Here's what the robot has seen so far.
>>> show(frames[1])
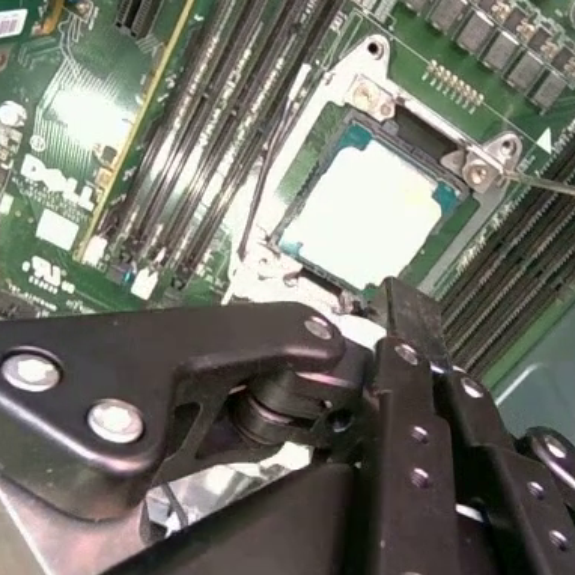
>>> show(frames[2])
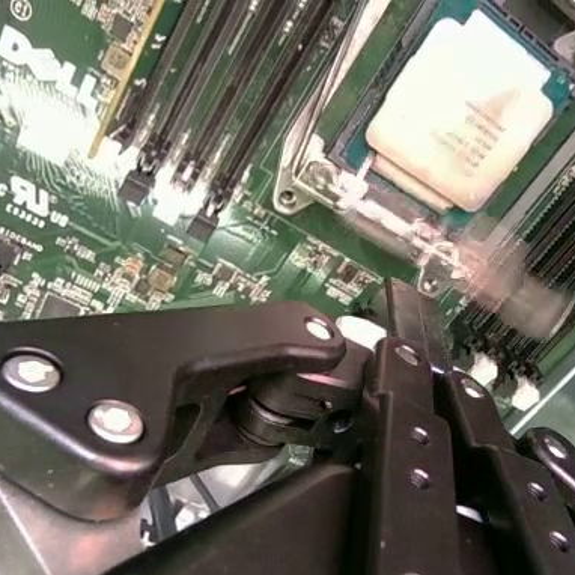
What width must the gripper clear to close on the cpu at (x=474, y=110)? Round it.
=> Just about 4 centimetres.
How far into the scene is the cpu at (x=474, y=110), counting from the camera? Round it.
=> The depth is 17 centimetres.
